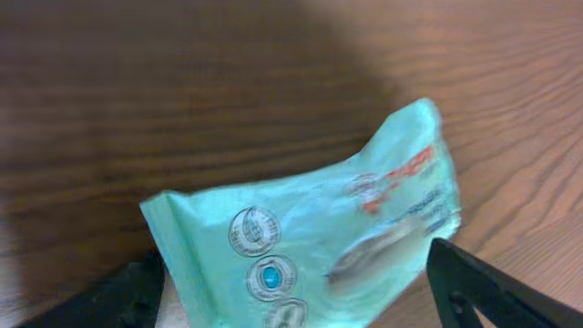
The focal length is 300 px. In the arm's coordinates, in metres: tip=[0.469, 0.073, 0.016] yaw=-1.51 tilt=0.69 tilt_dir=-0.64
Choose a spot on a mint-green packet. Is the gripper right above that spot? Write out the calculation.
Mint-green packet: pixel (310, 246)
Where the gripper would land: (288, 271)
Gap right in the image ≈ 0.005 m
Gap up in the image ≈ 0.008 m
Image right, in the arm's axes = (cos(yaw), sin(yaw)) = (cos(-1.51), sin(-1.51)) = (0.061, -0.998)
Image up, in the arm's axes = (-sin(yaw), cos(yaw)) = (0.998, 0.061)
Move = gap right × image right + gap up × image up = 0.005 × (0.061, -0.998) + 0.008 × (0.998, 0.061) = (0.008, -0.005) m
Target = tip + move = (0.469, 0.073) + (0.008, -0.005) = (0.477, 0.068) m
Distance to move = √(0.008² + (-0.005)²) = 0.009 m
Lined up (within 0.02 m)? 0.009 < 0.02, so yes
